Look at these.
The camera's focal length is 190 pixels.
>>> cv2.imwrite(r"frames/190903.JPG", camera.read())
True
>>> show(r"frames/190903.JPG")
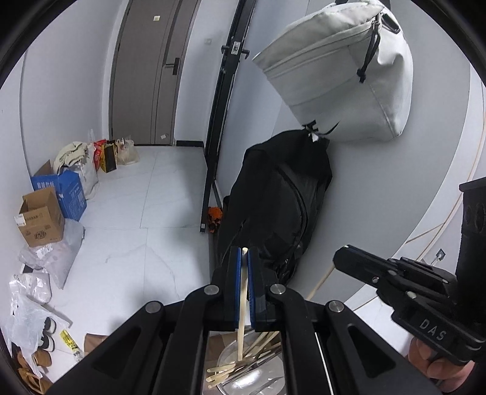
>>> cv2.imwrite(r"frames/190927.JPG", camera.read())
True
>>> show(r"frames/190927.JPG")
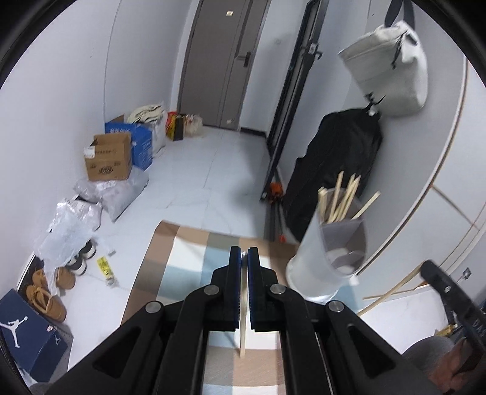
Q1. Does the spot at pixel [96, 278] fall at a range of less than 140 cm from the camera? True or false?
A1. True.

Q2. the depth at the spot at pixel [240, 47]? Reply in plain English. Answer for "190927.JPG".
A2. Relative to the camera, the spot at pixel [240, 47] sits at a depth of 161.0 cm.

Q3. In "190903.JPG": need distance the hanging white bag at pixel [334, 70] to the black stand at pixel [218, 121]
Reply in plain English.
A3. The 3D distance between the hanging white bag at pixel [334, 70] and the black stand at pixel [218, 121] comes to 62.9 cm.

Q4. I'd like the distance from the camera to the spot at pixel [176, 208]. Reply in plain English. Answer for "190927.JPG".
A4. From the lens, the spot at pixel [176, 208] is about 99.5 cm away.

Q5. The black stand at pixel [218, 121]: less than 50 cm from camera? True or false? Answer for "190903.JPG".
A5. False.

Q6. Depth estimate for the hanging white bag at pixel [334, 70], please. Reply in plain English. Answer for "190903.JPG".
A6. The hanging white bag at pixel [334, 70] is at a depth of 14.7 cm.

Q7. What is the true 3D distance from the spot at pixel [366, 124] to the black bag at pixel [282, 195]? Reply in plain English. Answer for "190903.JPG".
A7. The estimated distance from the black bag at pixel [282, 195] to the spot at pixel [366, 124] is 18.5 cm.

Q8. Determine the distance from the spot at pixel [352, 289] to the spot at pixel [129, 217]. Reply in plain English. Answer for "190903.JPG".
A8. The direct distance between the spot at pixel [352, 289] and the spot at pixel [129, 217] works out to 119.2 cm.

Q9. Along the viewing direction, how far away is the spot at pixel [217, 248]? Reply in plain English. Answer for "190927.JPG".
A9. The depth of the spot at pixel [217, 248] is 35.1 cm.

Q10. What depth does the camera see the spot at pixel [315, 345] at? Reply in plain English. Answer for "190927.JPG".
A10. The image puts the spot at pixel [315, 345] at a depth of 4.4 cm.

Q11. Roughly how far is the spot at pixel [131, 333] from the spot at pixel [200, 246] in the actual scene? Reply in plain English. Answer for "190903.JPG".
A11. The vector from the spot at pixel [131, 333] to the spot at pixel [200, 246] has a length of 98.6 cm.

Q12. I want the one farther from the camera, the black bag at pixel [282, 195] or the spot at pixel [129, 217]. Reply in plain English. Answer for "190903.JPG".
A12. Between the black bag at pixel [282, 195] and the spot at pixel [129, 217], the greater distance from the camera belongs to the spot at pixel [129, 217].

